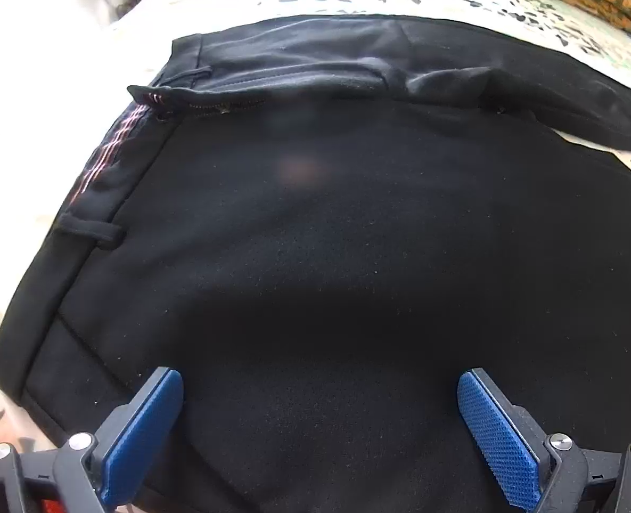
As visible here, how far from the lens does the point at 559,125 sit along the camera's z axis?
0.18 metres

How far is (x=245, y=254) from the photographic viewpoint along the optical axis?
12.4cm

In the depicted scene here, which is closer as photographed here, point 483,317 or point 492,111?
point 483,317

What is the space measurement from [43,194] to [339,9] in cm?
37.0

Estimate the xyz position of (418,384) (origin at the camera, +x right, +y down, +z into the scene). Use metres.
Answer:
(0.034, 0.041, 0.098)

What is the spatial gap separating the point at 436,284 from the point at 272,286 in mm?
58

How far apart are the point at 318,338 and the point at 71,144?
10.98 inches

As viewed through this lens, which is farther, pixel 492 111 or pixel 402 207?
pixel 492 111

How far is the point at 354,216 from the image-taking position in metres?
0.13

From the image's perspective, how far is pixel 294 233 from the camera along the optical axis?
0.417 feet

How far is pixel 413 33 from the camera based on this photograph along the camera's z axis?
24.9 centimetres

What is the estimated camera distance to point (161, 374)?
0.10m

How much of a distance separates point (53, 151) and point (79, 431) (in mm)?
263

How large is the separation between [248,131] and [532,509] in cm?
19.0

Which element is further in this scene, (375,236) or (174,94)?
(174,94)

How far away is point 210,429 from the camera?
0.09 metres

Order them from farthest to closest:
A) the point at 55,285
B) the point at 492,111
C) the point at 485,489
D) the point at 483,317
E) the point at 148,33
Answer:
the point at 148,33
the point at 492,111
the point at 55,285
the point at 483,317
the point at 485,489

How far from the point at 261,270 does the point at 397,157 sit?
0.08m

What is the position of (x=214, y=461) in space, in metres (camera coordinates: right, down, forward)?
(-0.033, 0.066, 0.088)

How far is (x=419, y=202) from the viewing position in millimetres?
130

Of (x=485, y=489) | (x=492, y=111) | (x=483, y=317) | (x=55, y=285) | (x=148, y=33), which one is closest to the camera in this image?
(x=485, y=489)

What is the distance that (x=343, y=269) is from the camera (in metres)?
0.12

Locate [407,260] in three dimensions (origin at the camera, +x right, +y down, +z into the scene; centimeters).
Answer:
(3.3, 0.1, 11.6)
